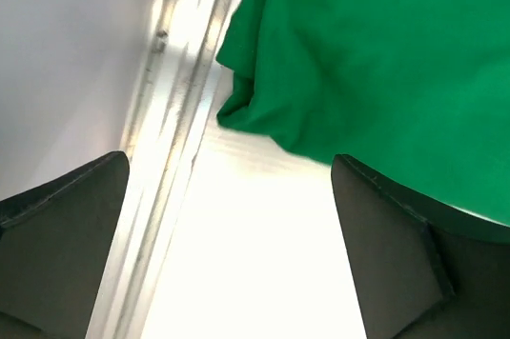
(1) left or right of the jaws: the green cloth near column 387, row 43
Solution: Right
(2) What is the remaining forward travel for the fingers to reach the green cloth?
Solution: Approximately 9.3 cm
